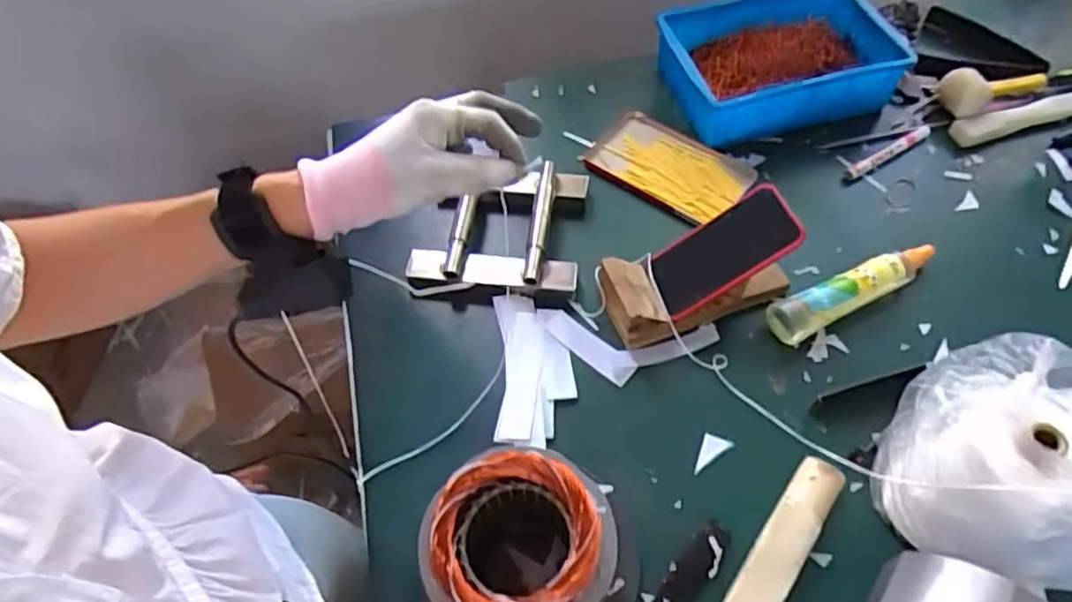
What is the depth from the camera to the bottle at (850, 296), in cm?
74.8
